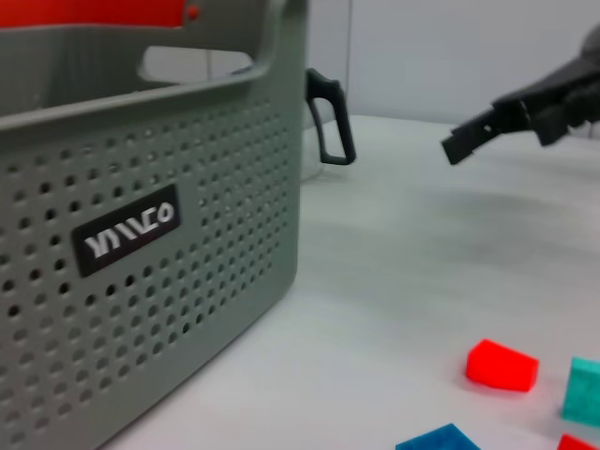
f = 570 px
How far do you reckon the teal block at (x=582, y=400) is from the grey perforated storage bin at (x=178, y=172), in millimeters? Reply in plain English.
Measured point to point, the teal block at (x=582, y=400) and the grey perforated storage bin at (x=178, y=172) are 223 millimeters apart.
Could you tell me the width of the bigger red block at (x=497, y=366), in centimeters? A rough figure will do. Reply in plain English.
From the image, the width of the bigger red block at (x=497, y=366) is estimated at 2 centimeters.
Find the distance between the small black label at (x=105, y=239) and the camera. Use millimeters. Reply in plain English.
From the lens, the small black label at (x=105, y=239) is about 236 millimeters away.
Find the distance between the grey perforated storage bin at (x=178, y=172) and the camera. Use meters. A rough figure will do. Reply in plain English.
The camera sees the grey perforated storage bin at (x=178, y=172) at a depth of 0.27 meters.
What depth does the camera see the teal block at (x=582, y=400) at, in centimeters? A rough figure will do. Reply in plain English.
From the lens, the teal block at (x=582, y=400) is about 28 centimeters away.
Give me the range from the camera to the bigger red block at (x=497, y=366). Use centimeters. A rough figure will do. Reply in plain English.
Seen from the camera, the bigger red block at (x=497, y=366) lies at a depth of 31 centimeters.
